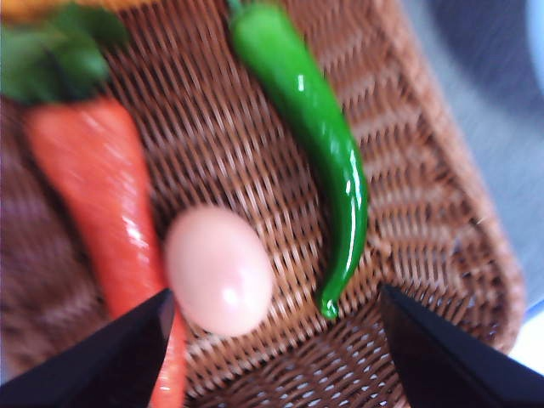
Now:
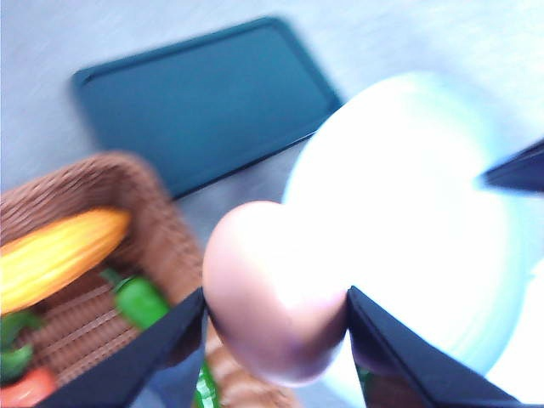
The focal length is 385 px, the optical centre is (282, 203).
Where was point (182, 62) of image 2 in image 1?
out of view
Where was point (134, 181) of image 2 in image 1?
out of view
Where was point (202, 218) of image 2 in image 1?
out of view
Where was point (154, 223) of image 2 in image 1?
out of view
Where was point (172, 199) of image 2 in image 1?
out of view
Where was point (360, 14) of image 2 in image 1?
out of view
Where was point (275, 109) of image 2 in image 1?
out of view
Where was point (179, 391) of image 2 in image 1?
on the gripper
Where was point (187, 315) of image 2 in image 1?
on the gripper
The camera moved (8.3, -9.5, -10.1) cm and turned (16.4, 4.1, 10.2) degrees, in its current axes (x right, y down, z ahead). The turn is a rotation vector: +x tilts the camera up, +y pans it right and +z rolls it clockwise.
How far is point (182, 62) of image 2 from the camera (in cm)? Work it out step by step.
Same point in image 1: out of view, so can't triangulate
Depth by eye ~ 43.8 cm
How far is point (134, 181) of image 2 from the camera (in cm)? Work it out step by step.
Same point in image 1: out of view, so can't triangulate
Depth by eye ~ 31.3 cm
